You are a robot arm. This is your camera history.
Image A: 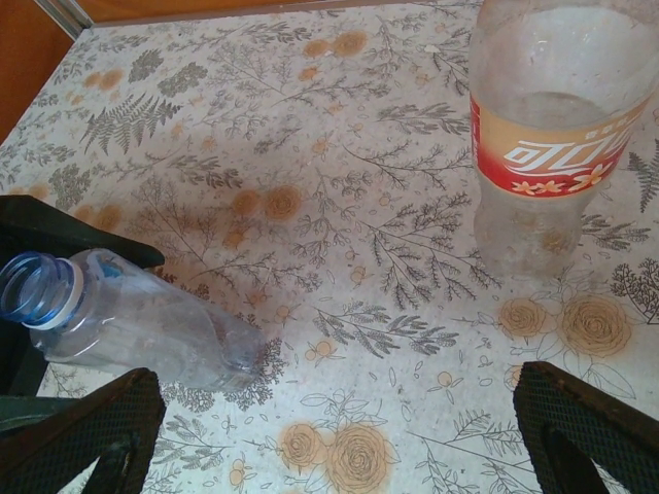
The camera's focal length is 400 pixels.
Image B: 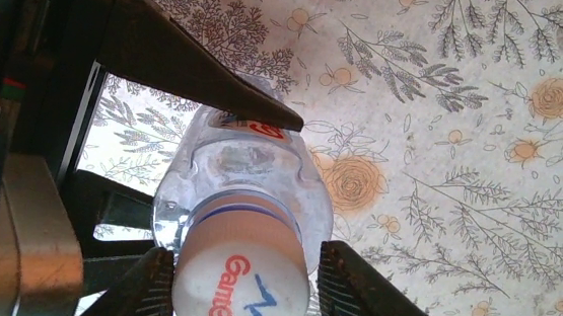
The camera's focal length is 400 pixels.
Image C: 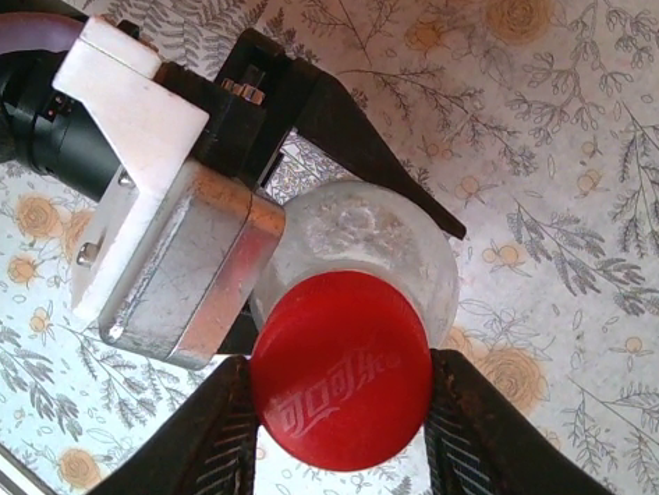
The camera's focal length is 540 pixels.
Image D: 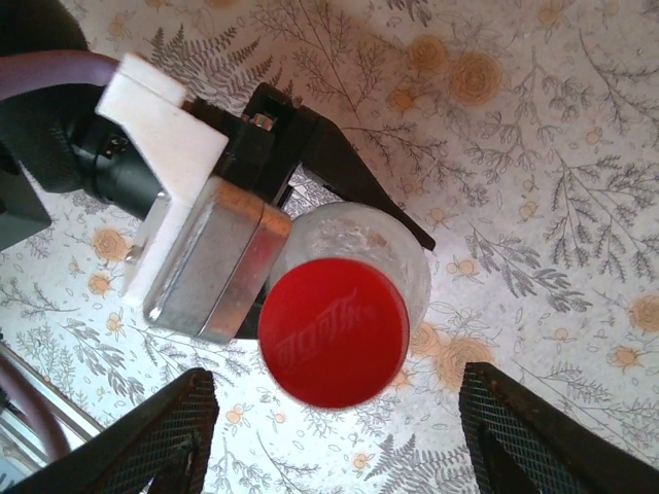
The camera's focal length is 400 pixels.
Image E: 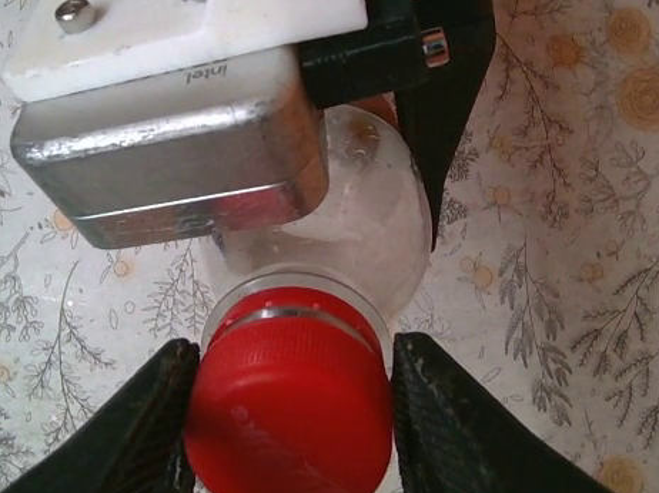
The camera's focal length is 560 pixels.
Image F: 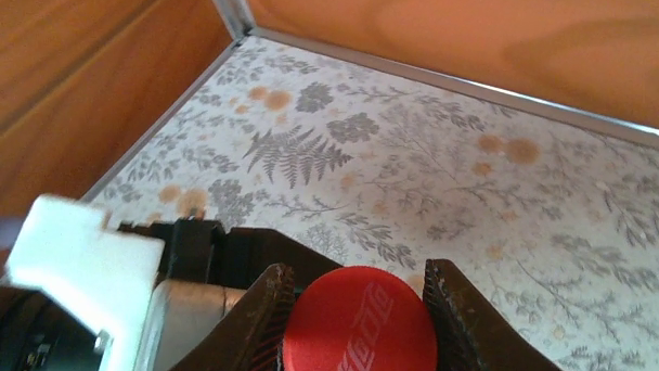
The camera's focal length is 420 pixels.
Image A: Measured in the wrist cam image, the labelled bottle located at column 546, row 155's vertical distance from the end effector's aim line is 3.7cm up.
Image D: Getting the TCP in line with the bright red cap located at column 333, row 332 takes 0.2cm to the left and 2.1cm up.
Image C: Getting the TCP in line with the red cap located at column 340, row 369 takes 0.0cm to the left and 0.6cm up.
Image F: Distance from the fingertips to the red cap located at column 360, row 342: 2.3cm.
